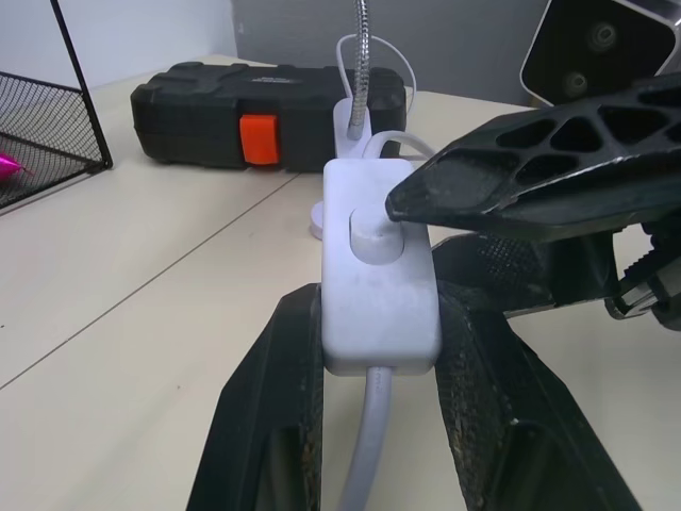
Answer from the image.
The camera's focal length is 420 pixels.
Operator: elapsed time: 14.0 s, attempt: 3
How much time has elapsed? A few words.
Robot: 14.0 seconds
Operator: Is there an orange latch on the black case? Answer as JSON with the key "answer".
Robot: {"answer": "yes"}
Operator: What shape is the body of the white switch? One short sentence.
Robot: It is a rectangular block with rounded corners.
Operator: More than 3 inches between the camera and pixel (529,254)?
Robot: yes
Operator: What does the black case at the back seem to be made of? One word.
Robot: Plastic
